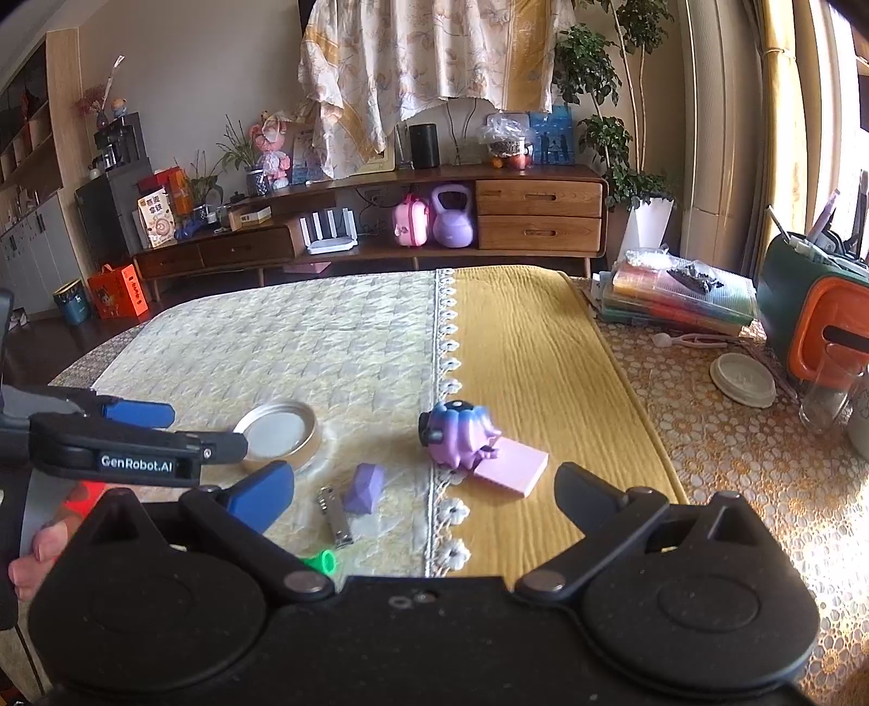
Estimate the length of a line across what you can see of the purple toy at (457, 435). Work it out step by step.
True size ≈ 4.9 cm
Edge pixels: (429, 453), (489, 416)
Size in pixels = √((489 - 429)² + (453 - 416)²) = 70 px
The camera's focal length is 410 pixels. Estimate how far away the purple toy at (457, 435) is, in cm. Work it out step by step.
Depth = focal length · true size / size in pixels = 410 · 4.9 / 70 = 28.7 cm
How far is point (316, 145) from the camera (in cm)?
161.9
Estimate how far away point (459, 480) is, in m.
0.28
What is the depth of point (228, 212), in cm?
166.6
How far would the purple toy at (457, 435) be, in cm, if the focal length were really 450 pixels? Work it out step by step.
Depth = focal length · true size / size in pixels = 450 · 4.9 / 70 = 31.5 cm
